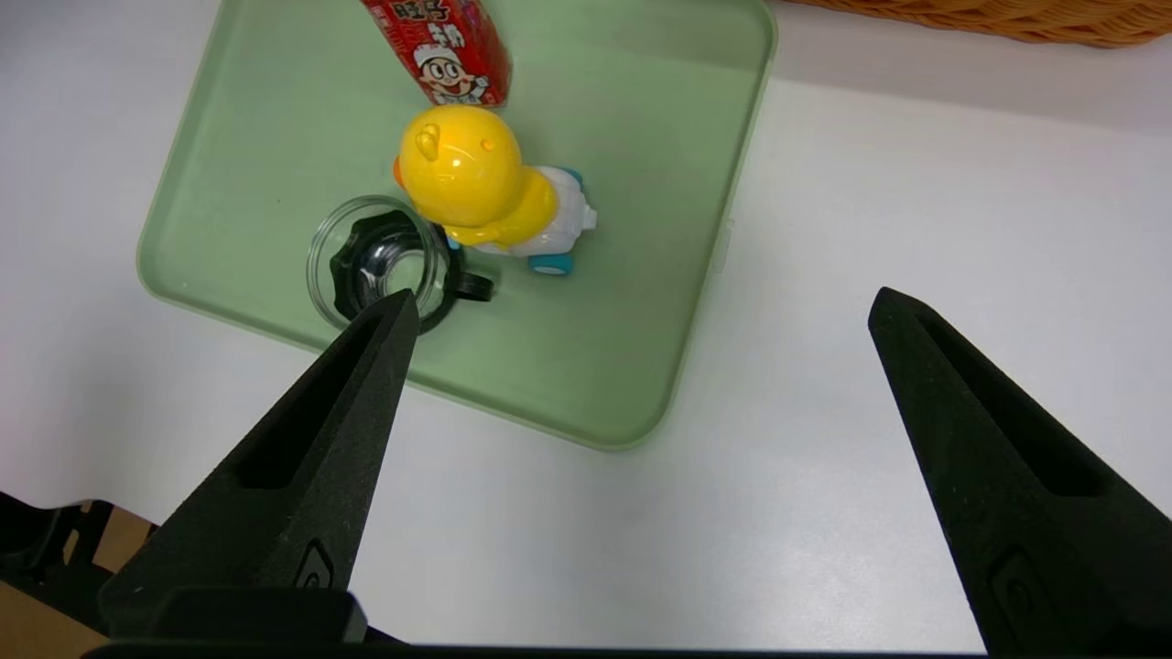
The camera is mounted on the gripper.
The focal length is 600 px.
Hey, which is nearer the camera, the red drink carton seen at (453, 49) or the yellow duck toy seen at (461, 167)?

the yellow duck toy

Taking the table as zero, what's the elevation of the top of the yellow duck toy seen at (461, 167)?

12.5cm

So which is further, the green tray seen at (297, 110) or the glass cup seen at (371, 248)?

the green tray

